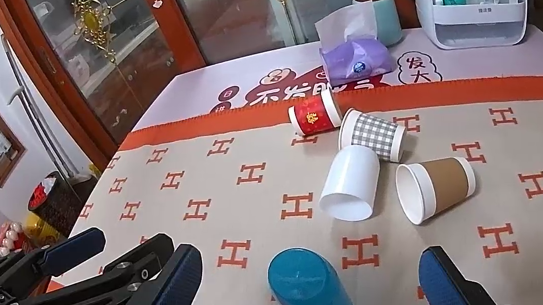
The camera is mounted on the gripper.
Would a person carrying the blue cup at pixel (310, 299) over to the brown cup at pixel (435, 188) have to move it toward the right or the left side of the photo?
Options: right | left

right

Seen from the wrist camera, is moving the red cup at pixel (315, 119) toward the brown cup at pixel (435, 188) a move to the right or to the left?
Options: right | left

right

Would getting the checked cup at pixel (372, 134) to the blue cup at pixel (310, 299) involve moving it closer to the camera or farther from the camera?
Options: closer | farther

closer

